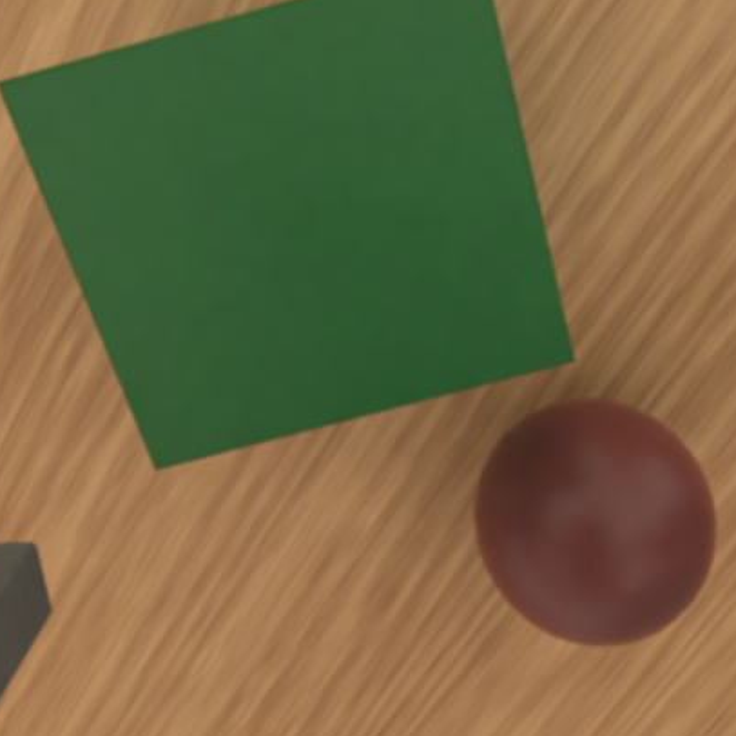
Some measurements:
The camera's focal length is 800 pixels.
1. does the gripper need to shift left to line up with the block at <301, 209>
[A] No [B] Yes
[B]
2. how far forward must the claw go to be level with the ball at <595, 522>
6mm
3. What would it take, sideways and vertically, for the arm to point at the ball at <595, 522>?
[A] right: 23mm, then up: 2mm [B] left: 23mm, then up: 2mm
[A]
